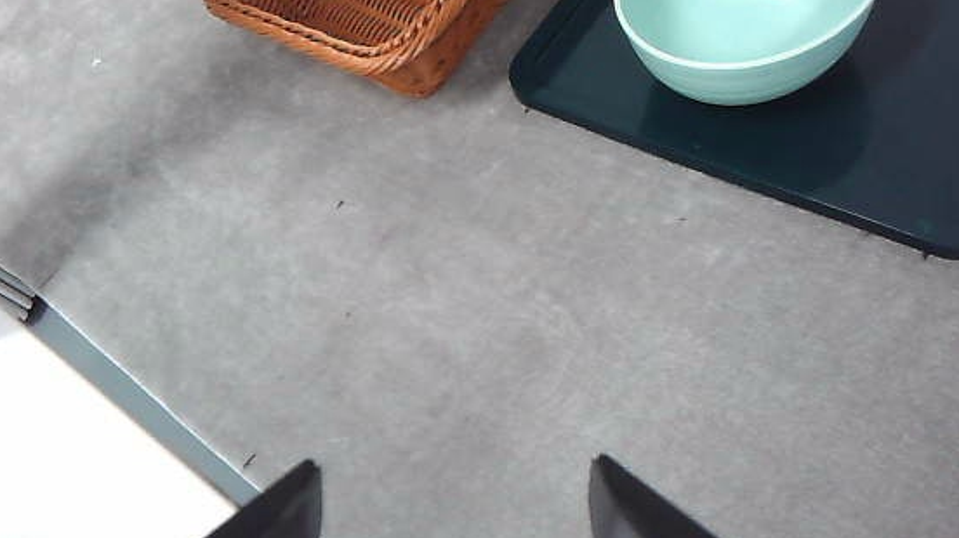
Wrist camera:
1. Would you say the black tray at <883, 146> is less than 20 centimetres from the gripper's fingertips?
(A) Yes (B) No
B
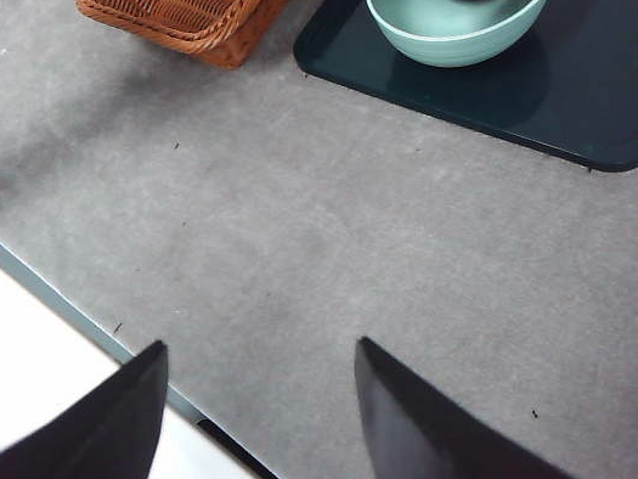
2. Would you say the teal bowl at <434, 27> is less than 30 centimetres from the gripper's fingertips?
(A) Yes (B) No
B
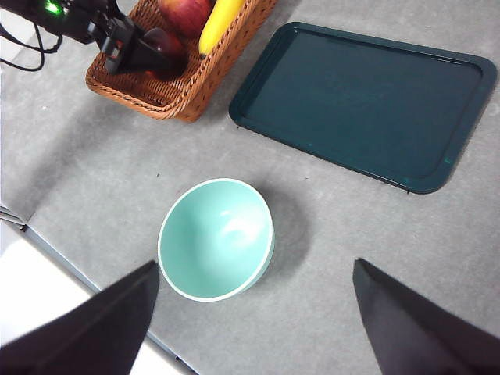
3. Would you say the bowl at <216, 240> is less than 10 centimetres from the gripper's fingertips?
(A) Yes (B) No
B
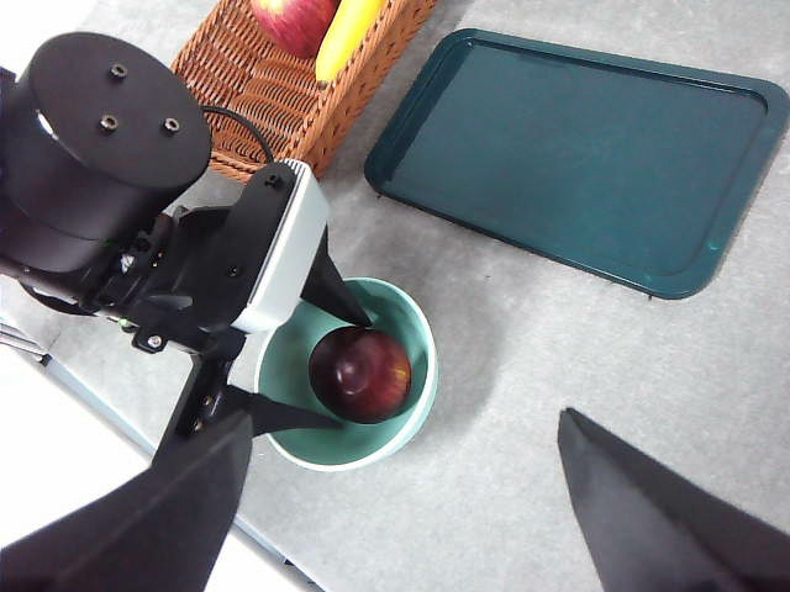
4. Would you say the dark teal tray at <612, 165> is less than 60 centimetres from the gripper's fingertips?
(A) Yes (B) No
A
